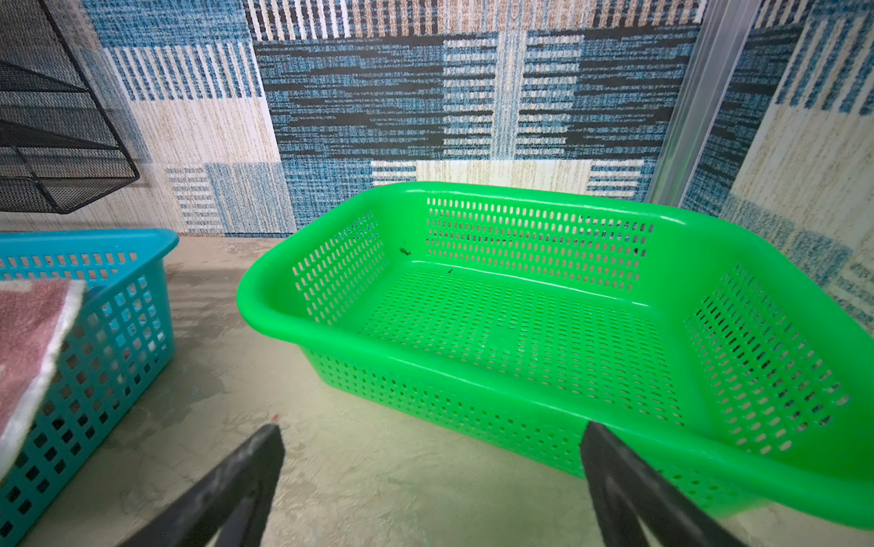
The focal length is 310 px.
<question>What lateral direction should the gripper take to retreat from the blue basket @ 116,352?</question>
<answer>right</answer>
<question>What should the robot do to move the blue basket @ 116,352 to where the rounded green basket @ 517,314 is? Give the distances along the camera's left/right, up/down and forward/back. Round it.</question>
<answer>right by 32 cm / up by 1 cm / forward by 10 cm</answer>
